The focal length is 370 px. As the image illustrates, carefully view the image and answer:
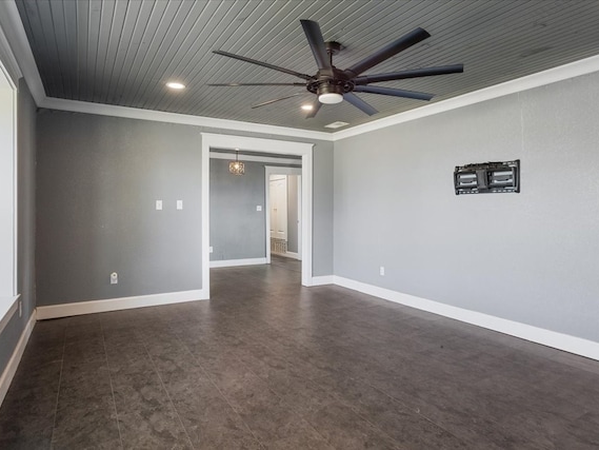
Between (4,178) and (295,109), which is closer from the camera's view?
(4,178)

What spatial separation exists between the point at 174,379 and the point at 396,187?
3554mm

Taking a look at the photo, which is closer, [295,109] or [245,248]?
[295,109]

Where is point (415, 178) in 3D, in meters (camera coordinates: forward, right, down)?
(4.68, 1.49, -0.59)

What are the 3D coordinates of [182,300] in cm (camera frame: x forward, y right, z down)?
(502, -157, 102)

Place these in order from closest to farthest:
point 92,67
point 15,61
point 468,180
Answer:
point 15,61, point 92,67, point 468,180

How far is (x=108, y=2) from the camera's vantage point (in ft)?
7.56

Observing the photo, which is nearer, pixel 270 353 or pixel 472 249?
pixel 270 353

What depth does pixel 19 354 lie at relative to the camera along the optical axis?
121 inches

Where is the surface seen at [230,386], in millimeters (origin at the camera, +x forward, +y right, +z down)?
(2624, -489, 1138)

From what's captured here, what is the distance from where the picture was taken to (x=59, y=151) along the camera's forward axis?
14.2 ft

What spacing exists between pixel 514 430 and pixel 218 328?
2787 millimetres

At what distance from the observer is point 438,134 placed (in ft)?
14.3

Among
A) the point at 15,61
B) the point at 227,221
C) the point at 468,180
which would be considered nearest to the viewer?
the point at 15,61

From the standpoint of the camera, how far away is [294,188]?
9.87 meters

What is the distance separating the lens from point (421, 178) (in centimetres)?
460

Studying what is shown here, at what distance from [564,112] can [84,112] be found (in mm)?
5050

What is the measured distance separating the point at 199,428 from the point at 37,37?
2.93 meters

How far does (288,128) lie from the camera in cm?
566

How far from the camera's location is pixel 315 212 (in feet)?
19.8

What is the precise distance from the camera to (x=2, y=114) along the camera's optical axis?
2.76 meters

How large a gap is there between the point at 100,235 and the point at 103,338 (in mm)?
1449

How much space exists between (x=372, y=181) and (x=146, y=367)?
3754 mm
